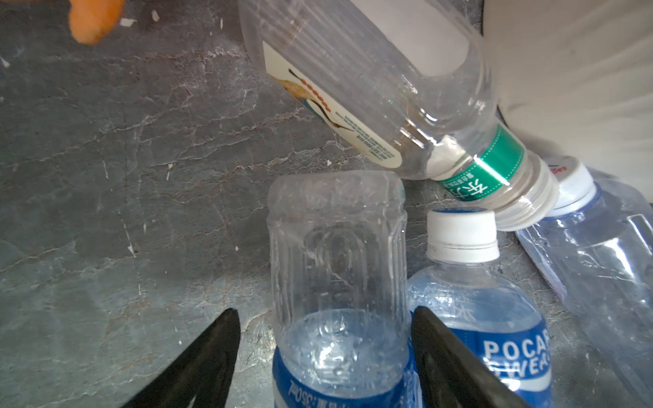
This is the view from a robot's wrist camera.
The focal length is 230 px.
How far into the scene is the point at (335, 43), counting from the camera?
About 84 mm.
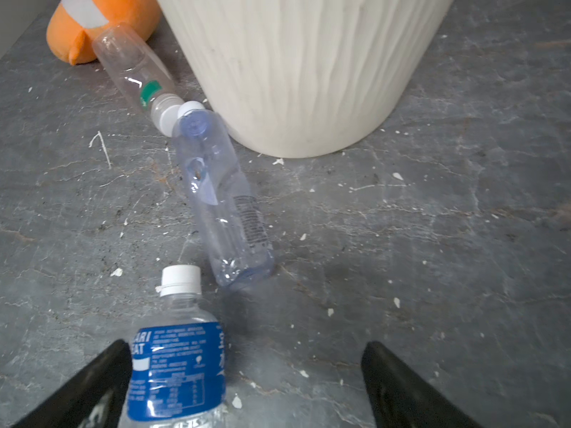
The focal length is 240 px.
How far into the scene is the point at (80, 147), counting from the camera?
About 284 mm.
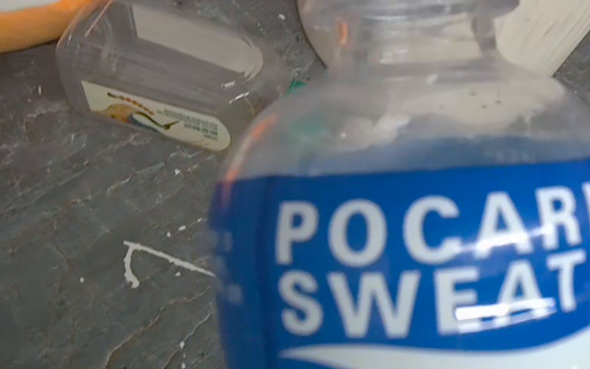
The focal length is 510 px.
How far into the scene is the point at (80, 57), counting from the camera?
About 297 mm.
